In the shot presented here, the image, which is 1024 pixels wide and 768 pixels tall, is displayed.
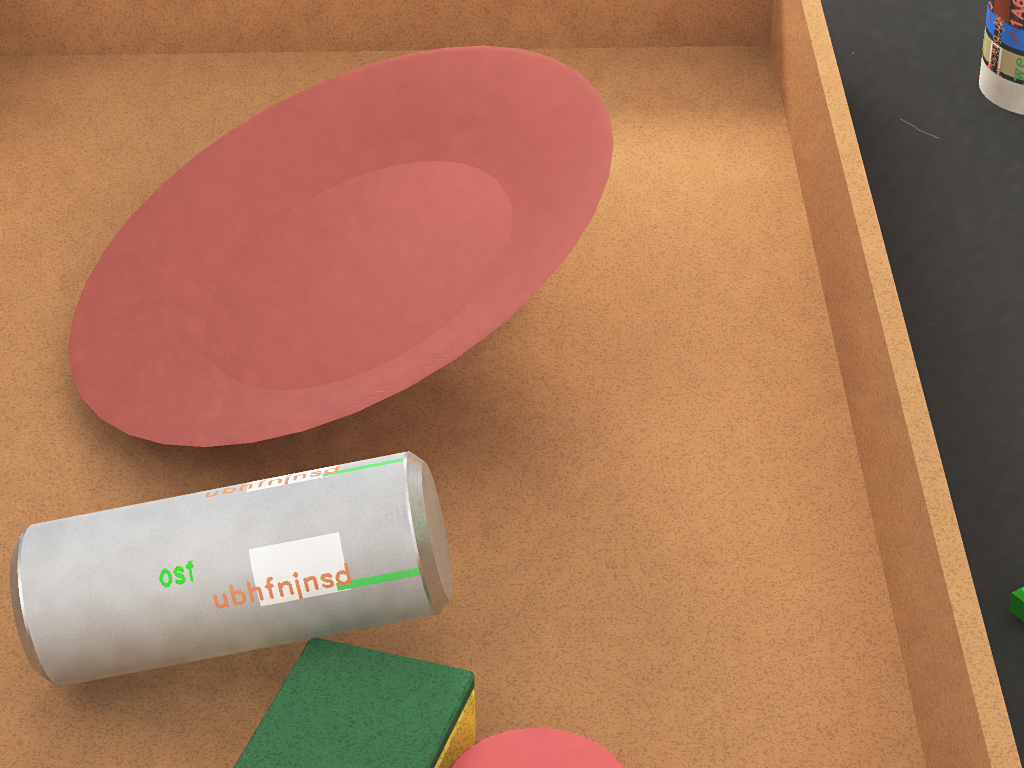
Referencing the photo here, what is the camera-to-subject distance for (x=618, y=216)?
1026mm

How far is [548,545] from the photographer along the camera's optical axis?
0.844 m

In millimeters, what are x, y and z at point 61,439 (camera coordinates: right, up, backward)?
(-170, -21, -898)

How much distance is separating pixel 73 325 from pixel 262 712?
229mm

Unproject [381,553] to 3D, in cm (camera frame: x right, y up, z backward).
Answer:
(-4.0, -5.2, -73.7)

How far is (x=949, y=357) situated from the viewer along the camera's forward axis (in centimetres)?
94.2

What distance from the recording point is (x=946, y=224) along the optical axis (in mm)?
1024

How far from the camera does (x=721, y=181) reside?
41.31 inches

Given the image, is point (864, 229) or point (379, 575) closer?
point (379, 575)

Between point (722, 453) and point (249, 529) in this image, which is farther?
point (722, 453)

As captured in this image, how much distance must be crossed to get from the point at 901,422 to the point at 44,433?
12.82 inches

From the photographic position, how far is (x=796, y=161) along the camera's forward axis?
3.469ft

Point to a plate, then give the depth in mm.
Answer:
[340, 246], 944 mm

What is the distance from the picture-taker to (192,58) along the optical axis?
1.148 metres

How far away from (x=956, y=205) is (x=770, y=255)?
9.6cm

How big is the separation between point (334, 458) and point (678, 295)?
173mm

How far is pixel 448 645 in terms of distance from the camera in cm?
80.2

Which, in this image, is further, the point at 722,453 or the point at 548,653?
the point at 722,453
